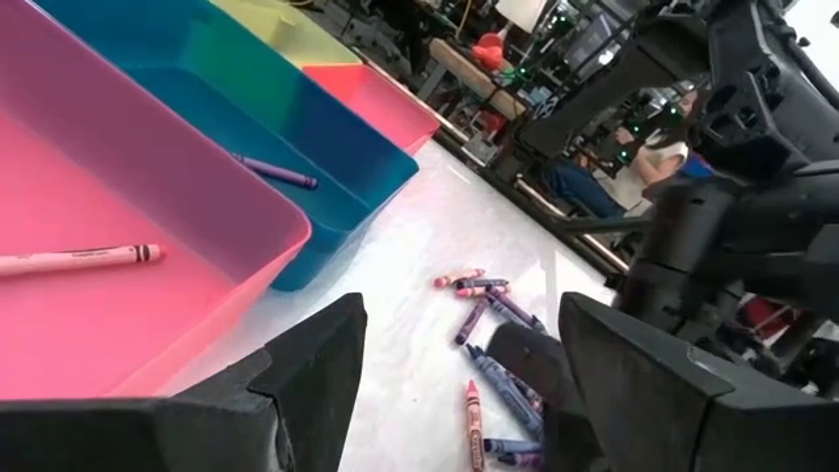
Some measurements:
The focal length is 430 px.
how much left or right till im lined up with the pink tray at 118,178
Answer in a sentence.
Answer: The TCP must translate sideways to align with the pink tray at 118,178, by 19.5 centimetres left.
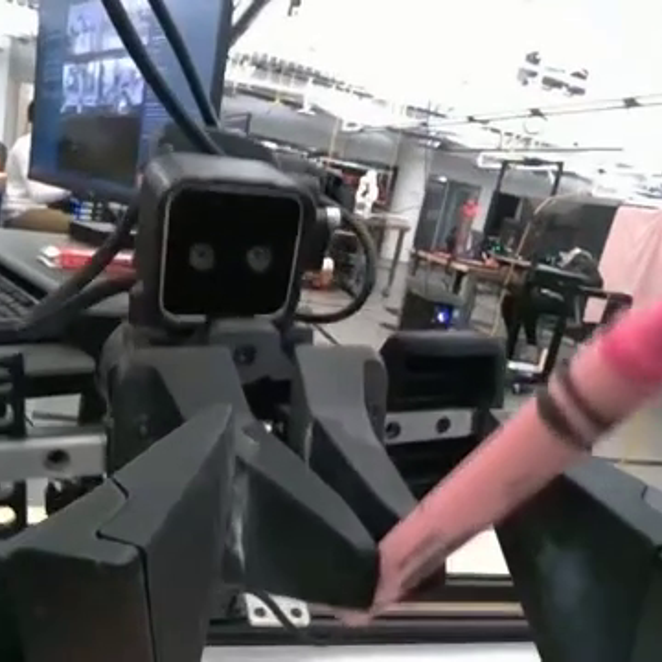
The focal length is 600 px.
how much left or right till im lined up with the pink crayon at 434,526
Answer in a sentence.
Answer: The TCP must translate sideways to align with the pink crayon at 434,526, by 1.0 centimetres right.
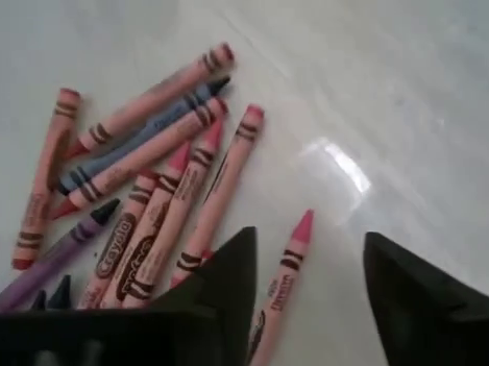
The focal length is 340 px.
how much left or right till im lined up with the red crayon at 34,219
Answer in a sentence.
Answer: The TCP must translate sideways to align with the red crayon at 34,219, by 11.6 centimetres left.
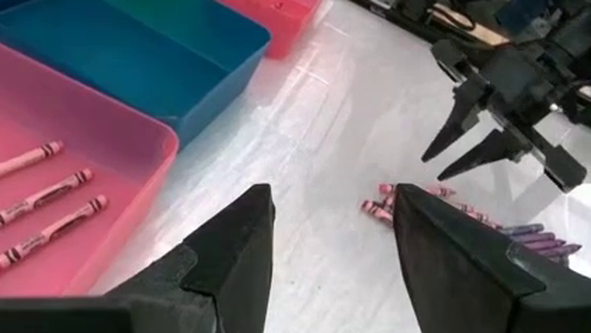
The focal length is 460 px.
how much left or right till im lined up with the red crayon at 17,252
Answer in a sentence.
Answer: The TCP must translate sideways to align with the red crayon at 17,252, by 18.5 centimetres left.
